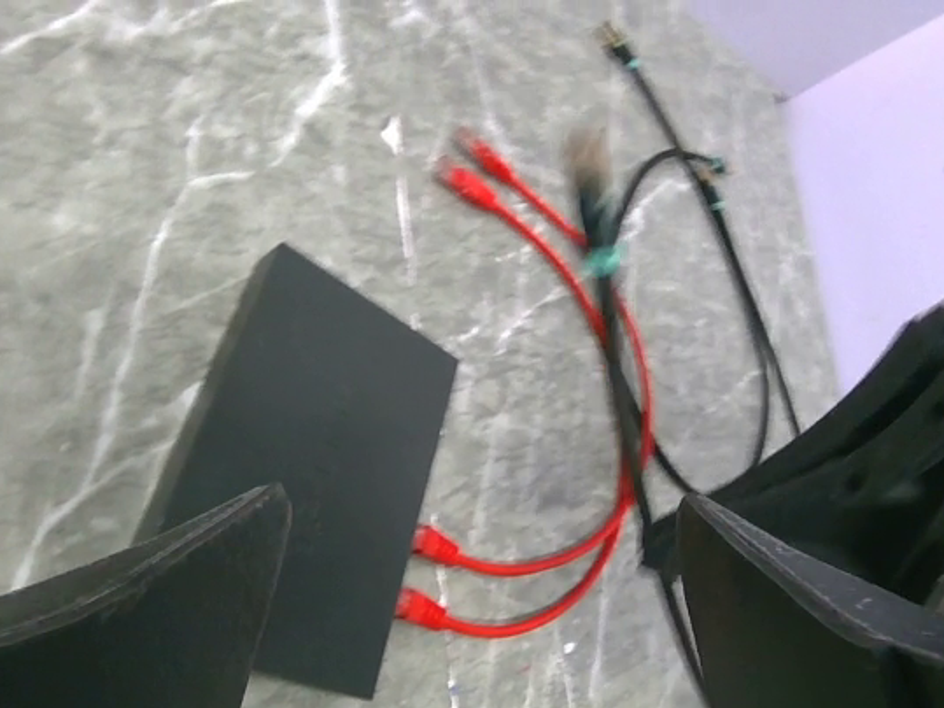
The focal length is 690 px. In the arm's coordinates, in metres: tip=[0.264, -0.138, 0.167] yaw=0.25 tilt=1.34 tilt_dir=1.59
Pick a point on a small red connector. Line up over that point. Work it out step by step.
Small red connector: pixel (456, 176)
Spot straight below the gripper: (199, 576)
Gap right in the picture ≈ 0.096 m
Gap up in the picture ≈ 0.229 m
Picture right, in the arm's axes = (cos(yaw), sin(yaw)) = (cos(0.25), sin(0.25)) = (0.969, 0.247)
Picture up, in the arm's axes = (-sin(yaw), cos(yaw)) = (-0.247, 0.969)
Move = gap right × picture right + gap up × picture up = 0.096 × (0.969, 0.247) + 0.229 × (-0.247, 0.969) = (0.036, 0.246) m
New position = tip + move = (0.264, -0.138) + (0.036, 0.246) = (0.300, 0.108) m
Distance to move = √(0.036² + 0.246²) = 0.249 m
Lined up already (within 0.02 m)? 0.249 ≥ 0.02, so no
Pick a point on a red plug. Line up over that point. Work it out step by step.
Red plug: pixel (415, 608)
Spot straight below the gripper: (199, 576)
Gap right in the picture ≈ 0.087 m
Gap up in the picture ≈ -0.006 m
Picture right, in the arm's axes = (cos(yaw), sin(yaw)) = (cos(0.25), sin(0.25)) = (0.969, 0.247)
Picture up, in the arm's axes = (-sin(yaw), cos(yaw)) = (-0.247, 0.969)
Move = gap right × picture right + gap up × picture up = 0.087 × (0.969, 0.247) + (-0.006) × (-0.247, 0.969) = (0.086, 0.016) m
New position = tip + move = (0.264, -0.138) + (0.086, 0.016) = (0.350, -0.122) m
Distance to move = √(0.086² + 0.016²) = 0.087 m
Lined up already (within 0.02 m)? 0.087 ≥ 0.02, so no
